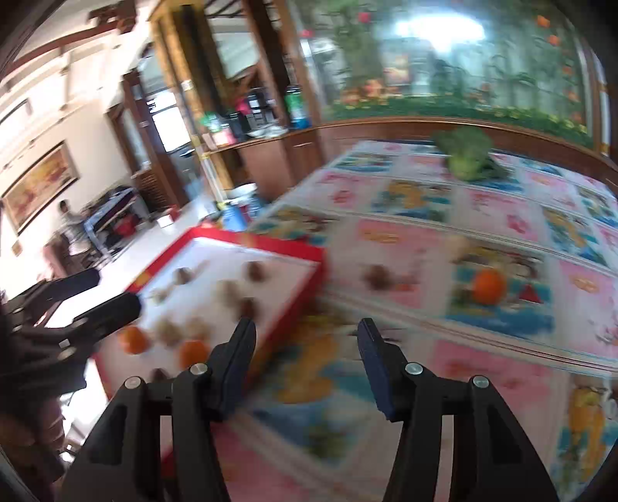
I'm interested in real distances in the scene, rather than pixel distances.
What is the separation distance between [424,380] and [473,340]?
0.131 meters

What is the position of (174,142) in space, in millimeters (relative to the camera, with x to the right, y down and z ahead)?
(-2761, -2473, 3970)

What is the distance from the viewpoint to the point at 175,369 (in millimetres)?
185

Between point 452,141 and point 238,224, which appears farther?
point 238,224

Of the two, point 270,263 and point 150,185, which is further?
point 150,185

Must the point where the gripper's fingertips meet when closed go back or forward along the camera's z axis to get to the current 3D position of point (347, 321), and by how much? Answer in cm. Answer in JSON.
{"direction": "forward", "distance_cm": 7.6}

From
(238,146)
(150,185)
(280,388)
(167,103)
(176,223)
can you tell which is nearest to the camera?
(280,388)

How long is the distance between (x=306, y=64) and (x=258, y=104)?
54.9cm

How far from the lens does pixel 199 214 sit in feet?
9.043

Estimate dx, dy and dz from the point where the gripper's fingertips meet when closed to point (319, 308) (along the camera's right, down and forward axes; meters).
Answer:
(0.011, 0.009, 0.095)

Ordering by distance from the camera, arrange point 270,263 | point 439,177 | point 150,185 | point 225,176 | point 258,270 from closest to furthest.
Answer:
point 258,270
point 270,263
point 439,177
point 225,176
point 150,185

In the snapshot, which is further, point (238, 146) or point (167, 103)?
point (167, 103)

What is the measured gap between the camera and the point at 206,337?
20.9cm

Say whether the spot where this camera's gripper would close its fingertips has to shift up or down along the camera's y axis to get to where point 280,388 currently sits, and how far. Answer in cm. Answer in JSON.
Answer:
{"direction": "down", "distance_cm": 6.4}

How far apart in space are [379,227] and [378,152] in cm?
33.5

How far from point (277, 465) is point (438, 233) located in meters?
0.289

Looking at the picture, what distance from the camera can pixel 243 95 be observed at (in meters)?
1.527

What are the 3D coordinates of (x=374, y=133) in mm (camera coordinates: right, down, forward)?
(378, -707, 1151)

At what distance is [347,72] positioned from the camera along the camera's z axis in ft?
3.362

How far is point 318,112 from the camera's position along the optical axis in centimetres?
127.1

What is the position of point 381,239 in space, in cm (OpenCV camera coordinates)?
(9.1, -2.6, 28.0)

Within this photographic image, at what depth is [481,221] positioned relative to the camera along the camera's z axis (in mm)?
253

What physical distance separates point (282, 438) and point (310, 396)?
1.54 inches

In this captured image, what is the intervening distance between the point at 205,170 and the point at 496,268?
7.307ft

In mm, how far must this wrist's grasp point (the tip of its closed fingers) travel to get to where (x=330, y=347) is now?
72

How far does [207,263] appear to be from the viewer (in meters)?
0.312

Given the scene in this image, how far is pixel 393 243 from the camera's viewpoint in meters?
0.268
